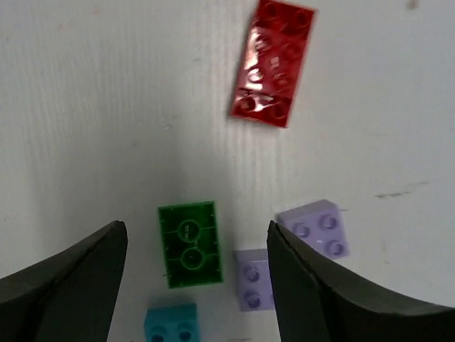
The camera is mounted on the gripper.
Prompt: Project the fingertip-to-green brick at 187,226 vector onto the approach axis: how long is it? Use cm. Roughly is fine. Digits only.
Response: 3

